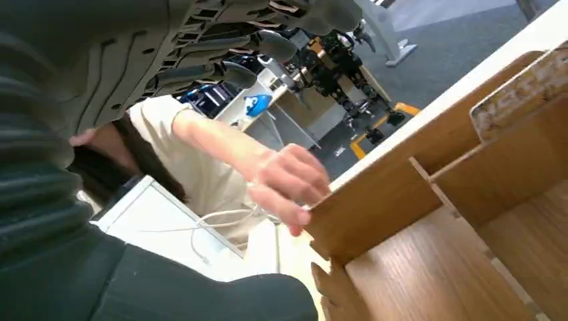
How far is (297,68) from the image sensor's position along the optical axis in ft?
7.666

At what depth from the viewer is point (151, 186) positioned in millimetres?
527

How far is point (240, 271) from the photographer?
1.736ft
